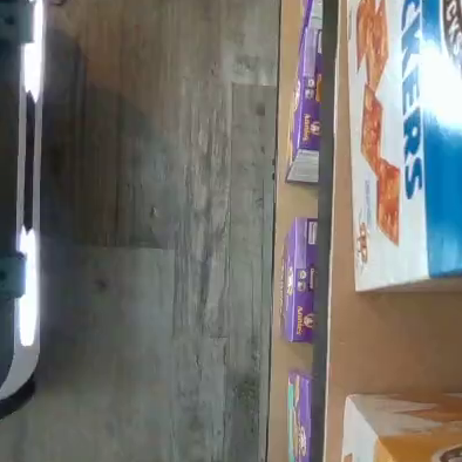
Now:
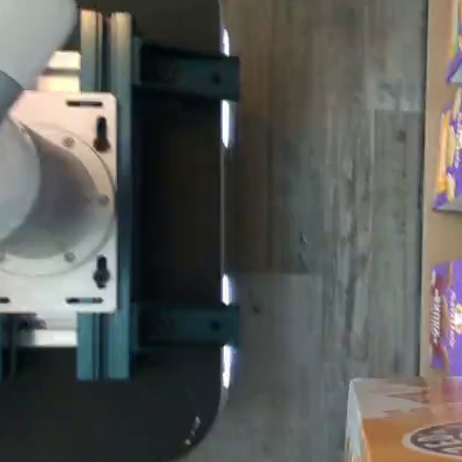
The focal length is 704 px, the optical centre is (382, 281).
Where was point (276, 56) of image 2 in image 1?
[127, 26]
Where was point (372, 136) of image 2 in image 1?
[228, 109]
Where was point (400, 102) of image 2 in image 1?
[258, 76]
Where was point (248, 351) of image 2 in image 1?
[91, 327]
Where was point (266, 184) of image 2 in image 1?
[115, 155]
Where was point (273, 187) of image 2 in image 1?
[123, 158]
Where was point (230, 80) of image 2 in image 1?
[24, 21]
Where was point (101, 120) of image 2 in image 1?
out of view
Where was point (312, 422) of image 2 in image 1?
[161, 402]
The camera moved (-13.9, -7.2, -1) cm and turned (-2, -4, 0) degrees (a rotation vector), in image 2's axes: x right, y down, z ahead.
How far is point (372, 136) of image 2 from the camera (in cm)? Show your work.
In image 1: (228, 109)
Lens distortion: small
Without the rotation = (228, 109) rotated by (2, 4, 0) degrees = (278, 85)
Shift in x = 278 - 372 = -94 px
Pixels from centre = 278 - 382 = -104 px
Depth = (focal length * move right - pixels from centre * move ahead) / shift = (704 * (-13.9) - (-104) * (-1)) / (-94) = (-9785.6 - 104) / (-94) = -9889.6 / (-94) = 105.2 cm
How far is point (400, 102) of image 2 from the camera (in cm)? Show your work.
In image 1: (258, 76)
Lens distortion: small
Without the rotation = (258, 76) rotated by (2, 4, 0) degrees = (307, 51)
Shift in x = 307 - 400 = -93 px
Pixels from centre = 307 - 382 = -75 px
Depth = (focal length * move right - pixels from centre * move ahead) / shift = (704 * (-13.9) - (-75) * (-1)) / (-93) = (-9785.6 - 75) / (-93) = -9860.6 / (-93) = 106.0 cm
